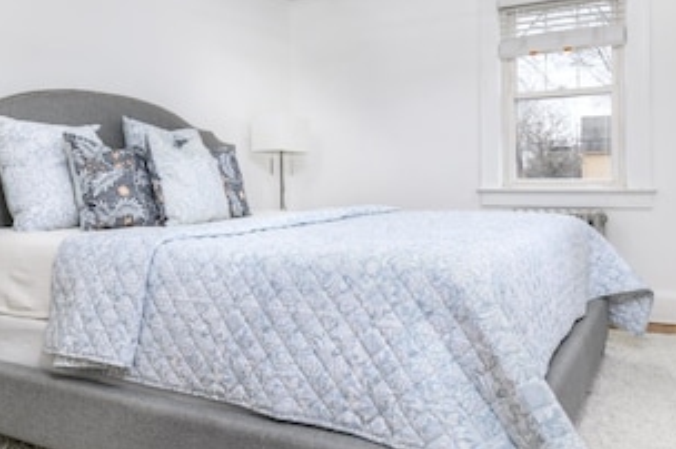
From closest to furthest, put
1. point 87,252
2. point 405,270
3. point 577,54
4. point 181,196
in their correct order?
point 405,270
point 87,252
point 181,196
point 577,54

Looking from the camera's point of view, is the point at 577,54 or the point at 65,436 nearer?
the point at 65,436

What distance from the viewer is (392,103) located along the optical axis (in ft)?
16.1

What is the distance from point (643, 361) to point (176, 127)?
2802mm

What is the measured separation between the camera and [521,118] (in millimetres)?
4558

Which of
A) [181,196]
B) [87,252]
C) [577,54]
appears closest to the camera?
[87,252]

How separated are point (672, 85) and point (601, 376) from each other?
2.05 metres

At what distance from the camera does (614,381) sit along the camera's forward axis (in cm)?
287

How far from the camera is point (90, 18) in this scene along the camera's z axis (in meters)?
3.50

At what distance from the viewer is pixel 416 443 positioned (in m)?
1.41

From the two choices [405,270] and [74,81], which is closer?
[405,270]

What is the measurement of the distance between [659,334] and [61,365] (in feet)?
10.4

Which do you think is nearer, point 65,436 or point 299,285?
point 299,285

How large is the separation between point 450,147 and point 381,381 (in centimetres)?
342

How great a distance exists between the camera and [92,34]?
11.5ft

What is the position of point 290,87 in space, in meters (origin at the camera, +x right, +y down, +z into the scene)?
(-0.40, -1.14, 5.30)

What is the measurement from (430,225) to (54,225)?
4.97 feet

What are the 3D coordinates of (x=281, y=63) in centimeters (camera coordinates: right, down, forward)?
(-47, -131, 518)

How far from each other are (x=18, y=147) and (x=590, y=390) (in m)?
2.53

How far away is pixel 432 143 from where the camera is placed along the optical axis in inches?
187

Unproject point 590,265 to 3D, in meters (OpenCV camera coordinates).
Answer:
(1.09, 0.17, 2.90)

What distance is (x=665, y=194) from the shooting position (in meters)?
4.06

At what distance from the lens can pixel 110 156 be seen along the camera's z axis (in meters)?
2.85
